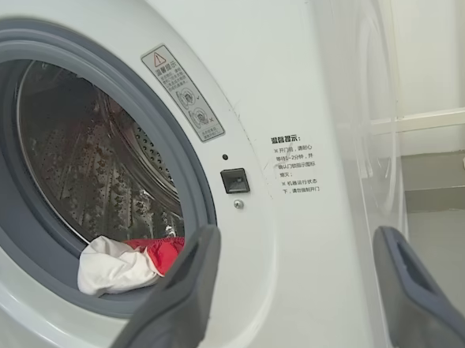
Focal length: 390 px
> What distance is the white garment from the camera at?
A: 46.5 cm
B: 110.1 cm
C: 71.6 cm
A
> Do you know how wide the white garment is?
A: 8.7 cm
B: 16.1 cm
A
